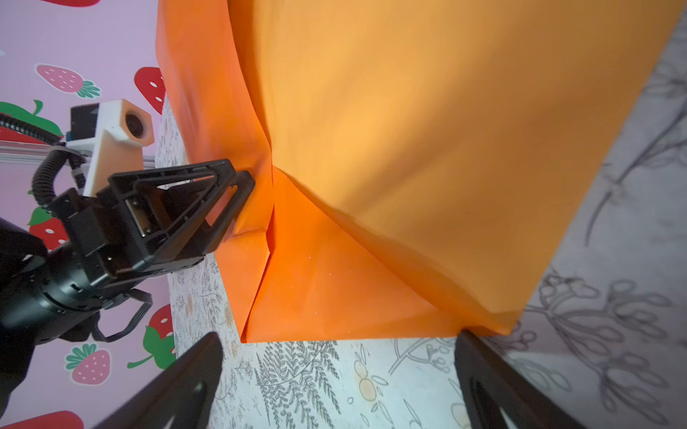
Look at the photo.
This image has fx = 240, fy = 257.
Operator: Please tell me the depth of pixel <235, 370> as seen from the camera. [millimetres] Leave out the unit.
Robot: 291
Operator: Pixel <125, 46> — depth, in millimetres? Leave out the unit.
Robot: 511
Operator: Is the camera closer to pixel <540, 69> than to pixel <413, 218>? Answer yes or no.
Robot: Yes
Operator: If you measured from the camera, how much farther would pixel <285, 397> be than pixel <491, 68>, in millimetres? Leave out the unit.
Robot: 120
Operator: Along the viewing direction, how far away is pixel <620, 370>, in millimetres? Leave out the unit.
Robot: 67
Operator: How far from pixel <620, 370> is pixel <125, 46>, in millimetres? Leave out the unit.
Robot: 784
